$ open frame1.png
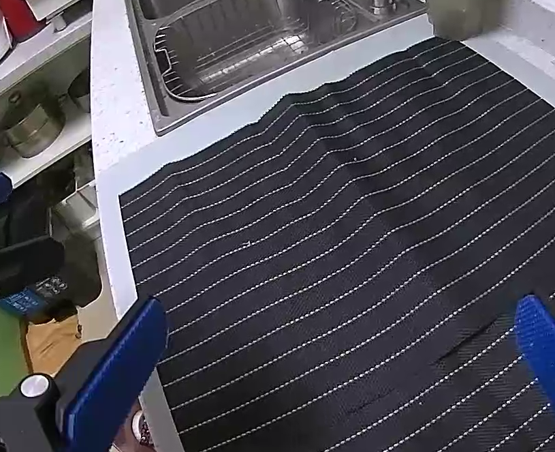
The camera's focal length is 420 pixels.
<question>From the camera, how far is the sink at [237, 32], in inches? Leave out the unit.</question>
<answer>29.6</answer>
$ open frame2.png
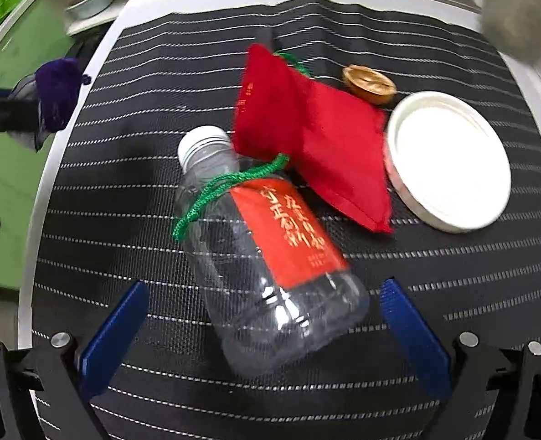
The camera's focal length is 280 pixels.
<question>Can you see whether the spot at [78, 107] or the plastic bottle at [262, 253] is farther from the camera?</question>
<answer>spot at [78, 107]</answer>
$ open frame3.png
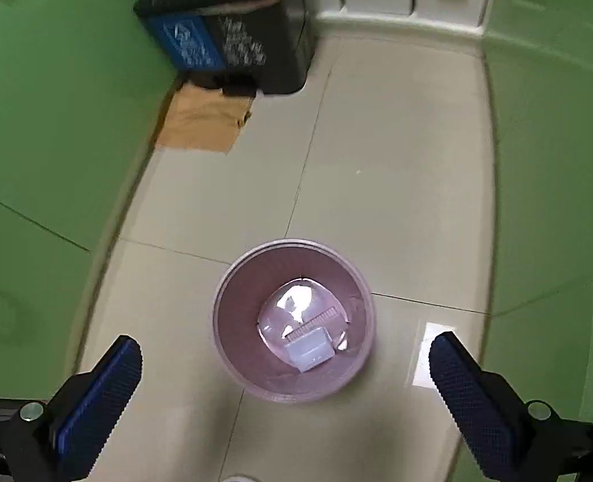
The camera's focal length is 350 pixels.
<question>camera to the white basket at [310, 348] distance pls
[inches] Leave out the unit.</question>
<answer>22.3</answer>
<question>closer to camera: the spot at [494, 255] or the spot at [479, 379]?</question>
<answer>spot at [479, 379]</answer>
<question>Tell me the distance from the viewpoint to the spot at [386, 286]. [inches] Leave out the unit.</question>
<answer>27.6</answer>
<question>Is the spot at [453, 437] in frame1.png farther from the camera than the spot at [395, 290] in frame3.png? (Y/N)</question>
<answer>N</answer>
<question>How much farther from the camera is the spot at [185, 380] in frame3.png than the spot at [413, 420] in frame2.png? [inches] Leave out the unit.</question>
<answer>23.3</answer>
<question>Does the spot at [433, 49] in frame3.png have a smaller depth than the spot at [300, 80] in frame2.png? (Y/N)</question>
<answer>N</answer>
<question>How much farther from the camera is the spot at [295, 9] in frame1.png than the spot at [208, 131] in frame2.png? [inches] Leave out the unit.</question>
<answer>21.8</answer>
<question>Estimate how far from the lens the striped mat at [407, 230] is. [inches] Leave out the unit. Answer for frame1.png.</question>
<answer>12.7</answer>
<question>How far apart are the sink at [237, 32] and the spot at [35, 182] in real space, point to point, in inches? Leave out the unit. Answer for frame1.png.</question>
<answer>40.2</answer>
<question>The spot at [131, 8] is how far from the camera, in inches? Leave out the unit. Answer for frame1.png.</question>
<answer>30.4</answer>
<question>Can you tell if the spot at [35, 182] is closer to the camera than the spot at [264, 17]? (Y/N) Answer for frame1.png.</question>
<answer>N</answer>
